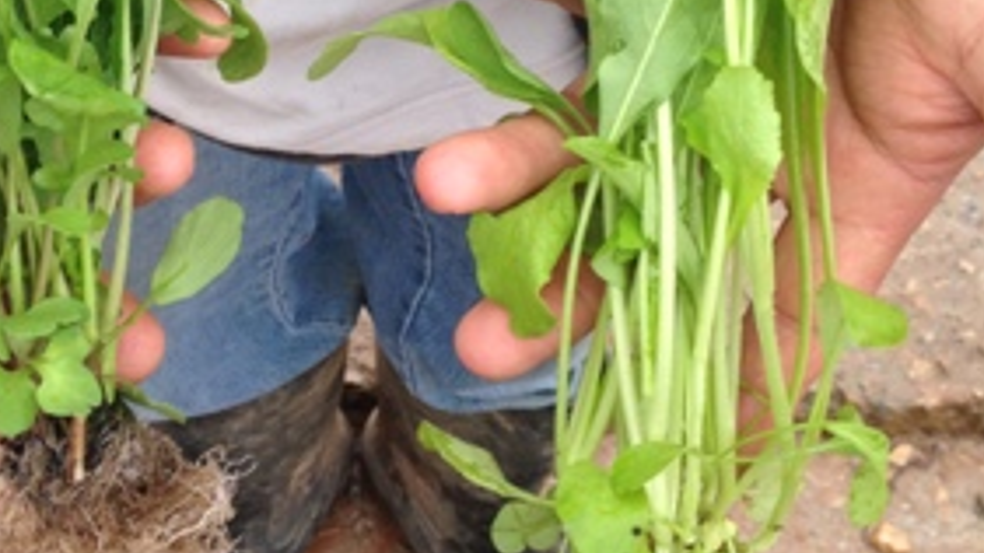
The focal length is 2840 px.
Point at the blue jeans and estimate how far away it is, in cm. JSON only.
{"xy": [320, 285], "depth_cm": 138.7}
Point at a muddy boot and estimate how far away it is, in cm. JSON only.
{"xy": [267, 551], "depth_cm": 144.8}
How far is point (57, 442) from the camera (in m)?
1.182
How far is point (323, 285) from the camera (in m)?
1.390
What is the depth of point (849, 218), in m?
1.085
